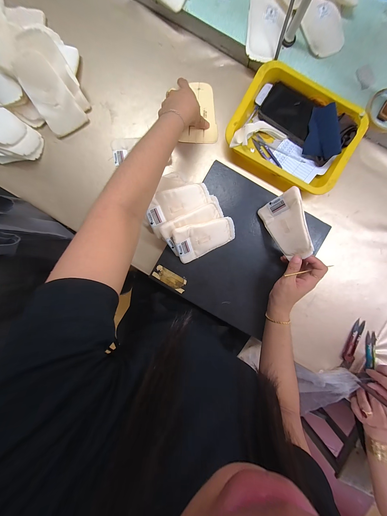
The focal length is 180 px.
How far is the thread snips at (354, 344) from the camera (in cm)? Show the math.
Edges: (359, 319), (344, 368)
Physical span ≈ 12.3 cm
Span in the image = sqrt((359 - 344)^2 + (368 - 319)^2) = 51 px
Depth = focal length * physical span / span in the image = 180 * 12.3 / 51 = 43.4 cm
